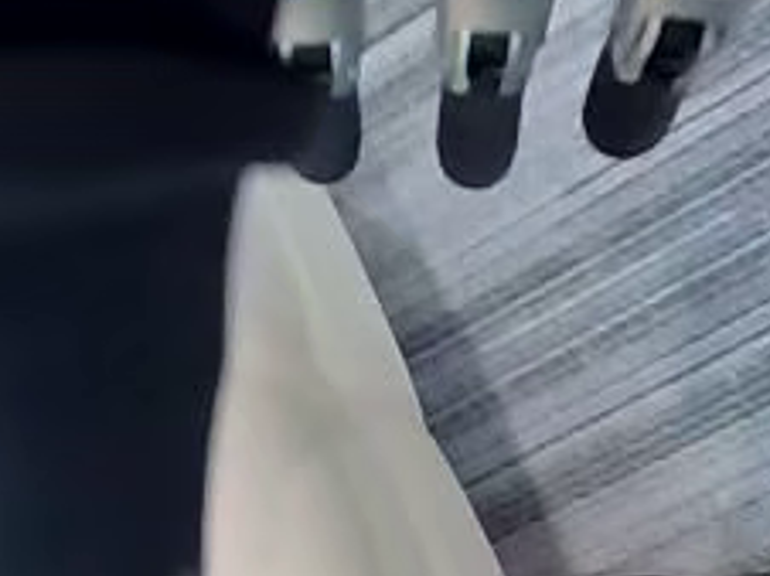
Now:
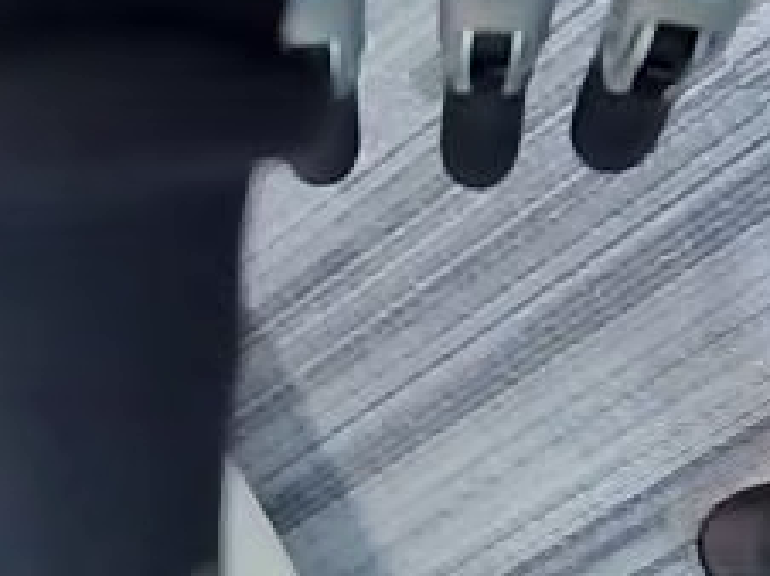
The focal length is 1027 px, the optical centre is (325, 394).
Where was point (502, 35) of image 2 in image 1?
on the gripper
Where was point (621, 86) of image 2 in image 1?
on the gripper
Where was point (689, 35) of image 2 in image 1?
on the gripper
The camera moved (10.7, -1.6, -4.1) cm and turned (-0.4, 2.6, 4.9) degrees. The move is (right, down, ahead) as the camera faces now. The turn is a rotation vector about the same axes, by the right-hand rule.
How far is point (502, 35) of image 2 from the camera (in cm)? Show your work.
In image 1: it moves with the camera, so can't triangulate
Estimated depth ≈ 15.3 cm
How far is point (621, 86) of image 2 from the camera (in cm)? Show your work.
In image 1: it moves with the camera, so can't triangulate
Estimated depth ≈ 17.1 cm
